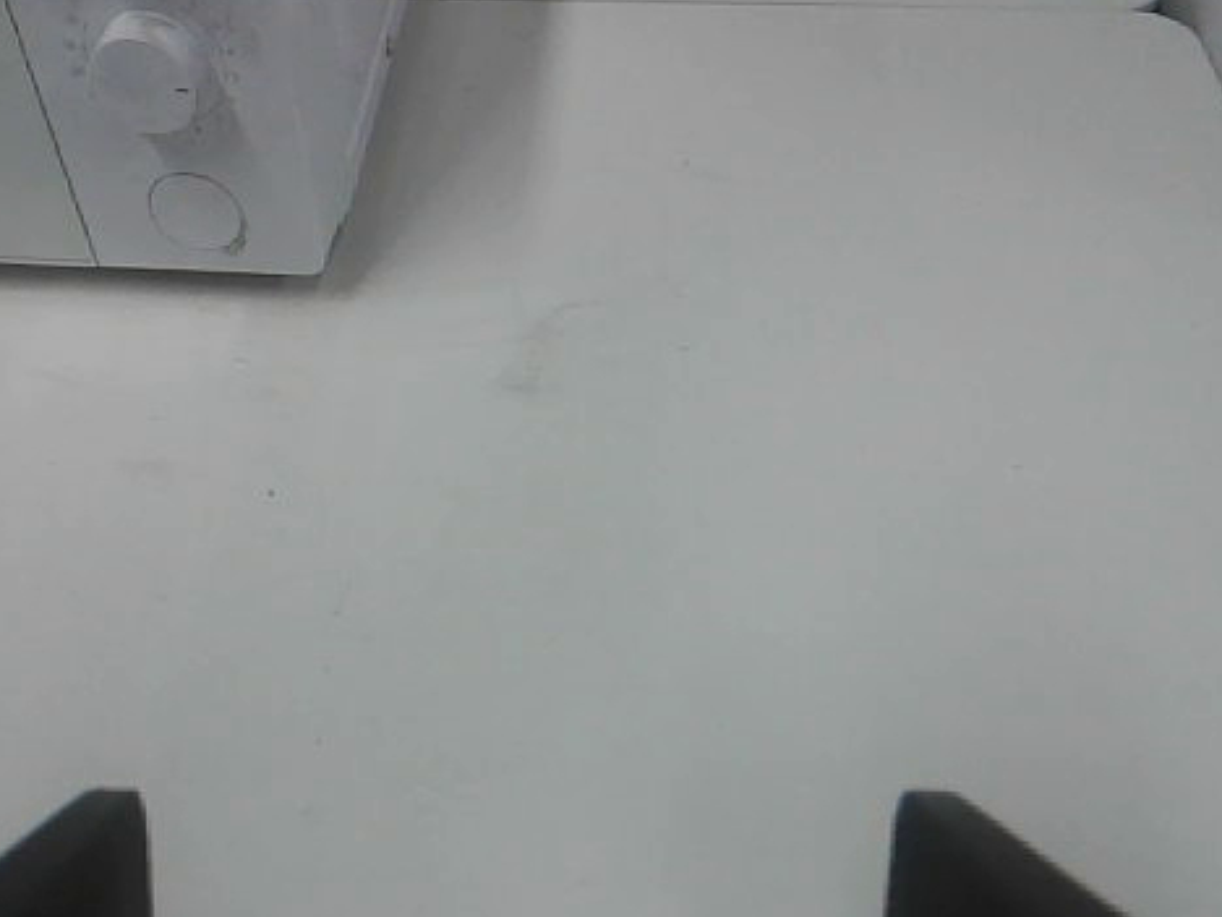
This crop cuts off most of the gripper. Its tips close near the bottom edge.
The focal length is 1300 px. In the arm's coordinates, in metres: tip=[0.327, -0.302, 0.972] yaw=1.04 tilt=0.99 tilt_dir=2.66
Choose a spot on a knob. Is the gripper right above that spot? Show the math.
Knob: at (147, 69)
Where the gripper would land: below the image
Offset right in the image ≈ -0.128 m
Offset up in the image ≈ 0.335 m
Image right, in the arm's axes = (cos(yaw), sin(yaw)) = (cos(1.04), sin(1.04)) = (0.506, 0.862)
Image up, in the arm's axes = (-sin(yaw), cos(yaw)) = (-0.862, 0.506)
Move = offset right · image right + offset up · image up = -0.128 · (0.506, 0.862) + 0.335 · (-0.862, 0.506) = (-0.354, 0.059) m
Target = tip + move = (0.327, -0.302) + (-0.354, 0.059) = (-0.027, -0.243) m
Distance to move = √((-0.354)² + 0.059²) = 0.359 m
Lined up (within 0.02 m)? 0.359 ≥ 0.02, so no
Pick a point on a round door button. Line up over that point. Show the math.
Round door button: at (194, 210)
Where the gripper would land: below the image
Offset right in the image ≈ -0.133 m
Offset up in the image ≈ 0.347 m
Image right, in the arm's axes = (cos(yaw), sin(yaw)) = (cos(1.04), sin(1.04)) = (0.506, 0.862)
Image up, in the arm's axes = (-sin(yaw), cos(yaw)) = (-0.862, 0.506)
Move = offset right · image right + offset up · image up = -0.133 · (0.506, 0.862) + 0.347 · (-0.862, 0.506) = (-0.366, 0.061) m
Target = tip + move = (0.327, -0.302) + (-0.366, 0.061) = (-0.039, -0.241) m
Distance to move = √((-0.366)² + 0.061²) = 0.371 m
Lined up before the move (within 0.02 m)? 0.371 ≥ 0.02, so no
